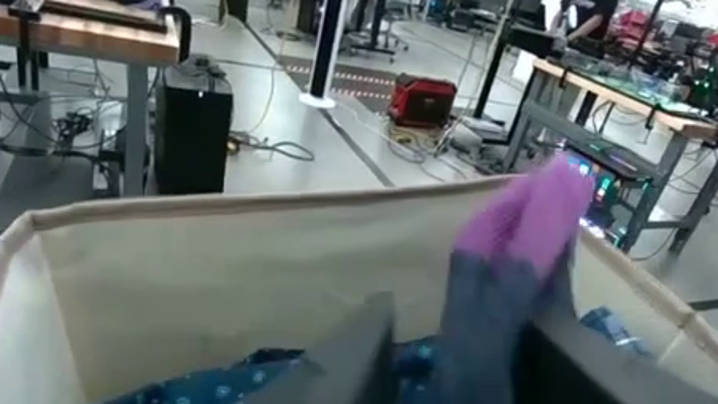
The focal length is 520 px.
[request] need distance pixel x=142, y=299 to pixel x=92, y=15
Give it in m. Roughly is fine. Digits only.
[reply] 1.39
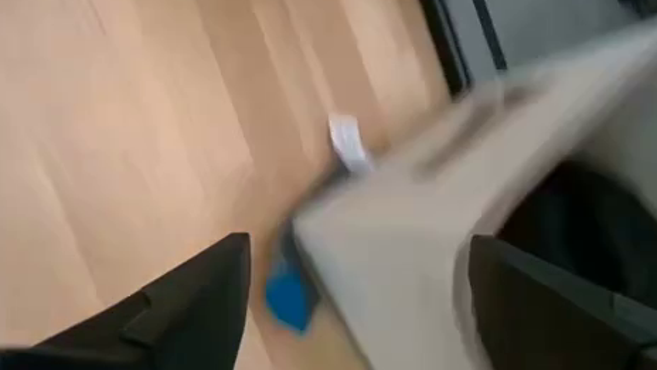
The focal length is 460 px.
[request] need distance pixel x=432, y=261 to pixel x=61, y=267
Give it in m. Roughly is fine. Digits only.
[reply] 0.24
